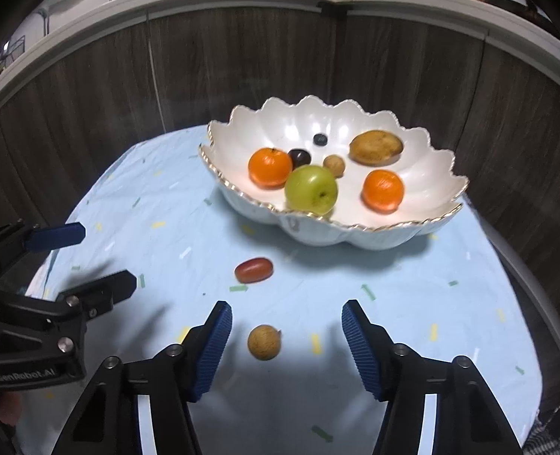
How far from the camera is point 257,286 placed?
0.175 m

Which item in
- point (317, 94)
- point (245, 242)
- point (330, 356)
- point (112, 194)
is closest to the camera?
point (330, 356)

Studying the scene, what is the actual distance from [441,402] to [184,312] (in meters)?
0.170

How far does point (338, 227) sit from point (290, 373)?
0.324 feet

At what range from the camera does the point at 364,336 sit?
0.080m

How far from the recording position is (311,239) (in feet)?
0.504

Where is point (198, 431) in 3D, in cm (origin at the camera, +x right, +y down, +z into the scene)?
(-5.3, 12.6, 9.5)

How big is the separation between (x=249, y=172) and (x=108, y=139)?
1.260 feet

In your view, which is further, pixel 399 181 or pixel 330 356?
pixel 399 181

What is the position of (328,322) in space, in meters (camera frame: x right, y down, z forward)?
(0.035, 0.068, 0.153)

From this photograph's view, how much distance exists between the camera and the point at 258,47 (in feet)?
1.310

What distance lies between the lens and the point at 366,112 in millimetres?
481

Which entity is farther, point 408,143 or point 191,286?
point 408,143

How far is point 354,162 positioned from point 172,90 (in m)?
0.394

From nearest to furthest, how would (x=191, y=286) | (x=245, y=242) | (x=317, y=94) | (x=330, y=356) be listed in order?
(x=330, y=356) → (x=191, y=286) → (x=245, y=242) → (x=317, y=94)

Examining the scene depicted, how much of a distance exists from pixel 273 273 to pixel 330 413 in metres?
0.115

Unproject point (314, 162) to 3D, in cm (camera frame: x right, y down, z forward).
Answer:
(4.6, -8.7, 29.8)

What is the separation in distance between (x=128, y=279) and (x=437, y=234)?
281mm

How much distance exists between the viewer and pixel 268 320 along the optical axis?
15.5cm

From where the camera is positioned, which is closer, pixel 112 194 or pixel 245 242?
pixel 245 242

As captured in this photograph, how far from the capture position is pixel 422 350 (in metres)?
0.129

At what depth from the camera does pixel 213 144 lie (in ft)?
0.711

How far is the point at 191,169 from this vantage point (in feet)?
0.965
